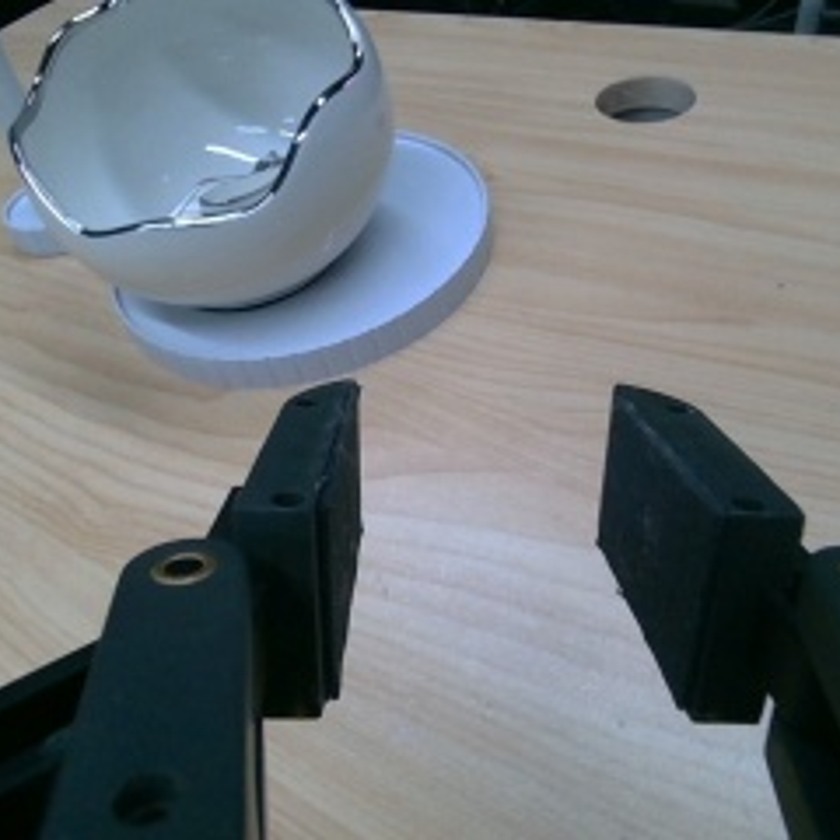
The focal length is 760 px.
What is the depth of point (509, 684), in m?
0.201
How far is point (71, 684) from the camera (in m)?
0.068
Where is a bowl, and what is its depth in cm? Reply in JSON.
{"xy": [204, 124], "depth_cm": 32.7}
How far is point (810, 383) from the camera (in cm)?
25.1
